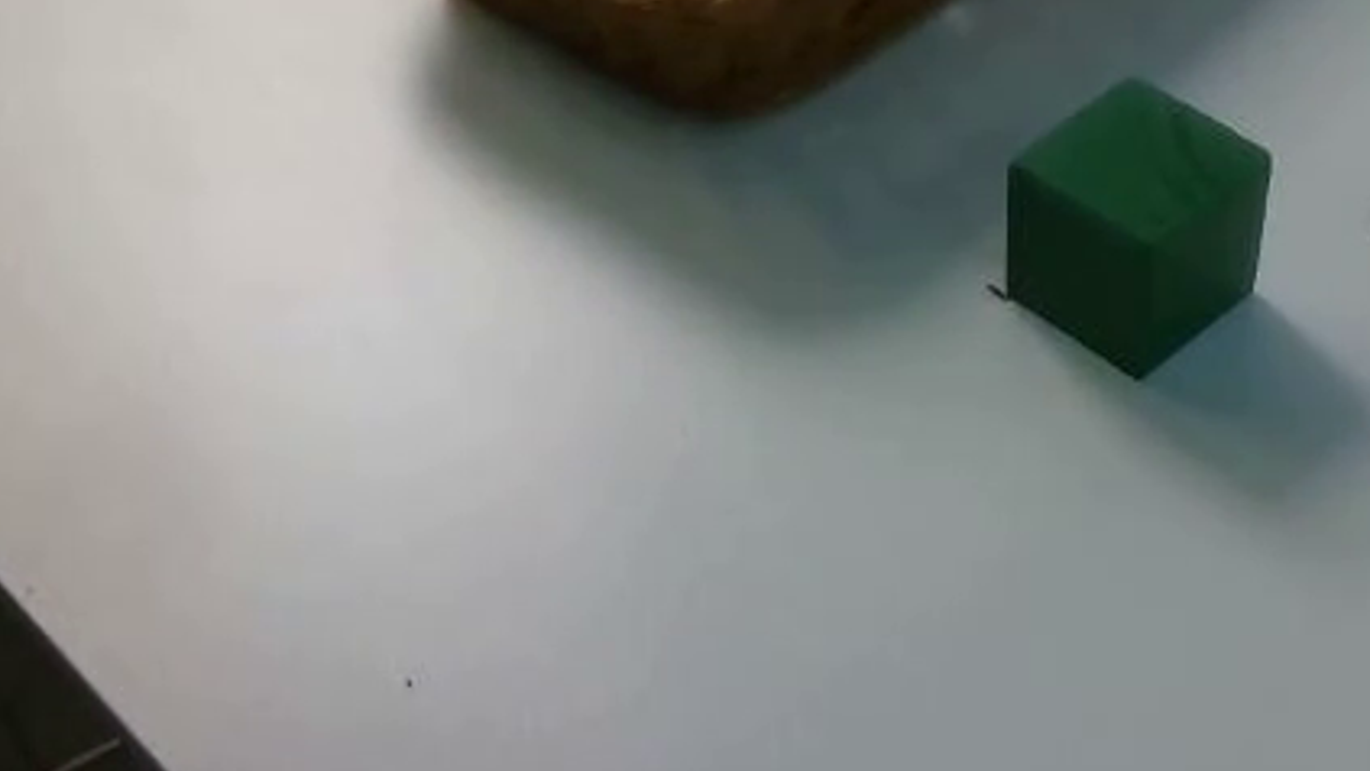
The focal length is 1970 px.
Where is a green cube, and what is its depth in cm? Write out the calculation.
Location: (1141, 195)
Edges: (1066, 329), (1203, 113)
Span in pixels = √((1203 − 1066)² + (329 − 113)²) = 256 px
Real span ≈ 6.7 cm
Distance from the camera = focal length × real span / span in pixels = 1970 × 6.7 / 256 = 51.6 cm
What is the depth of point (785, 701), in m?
0.462
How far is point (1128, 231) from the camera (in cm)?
49.2
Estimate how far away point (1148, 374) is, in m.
0.527
